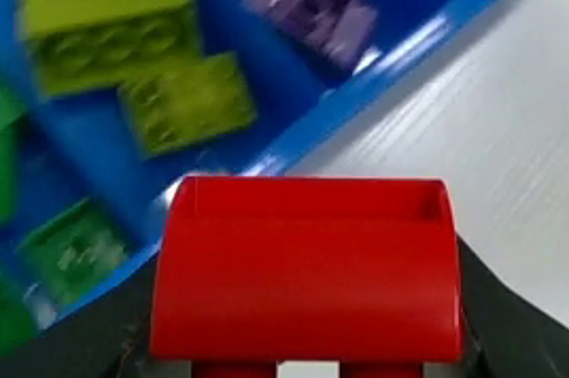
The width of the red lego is 0.035 m.
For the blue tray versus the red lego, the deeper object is the blue tray.
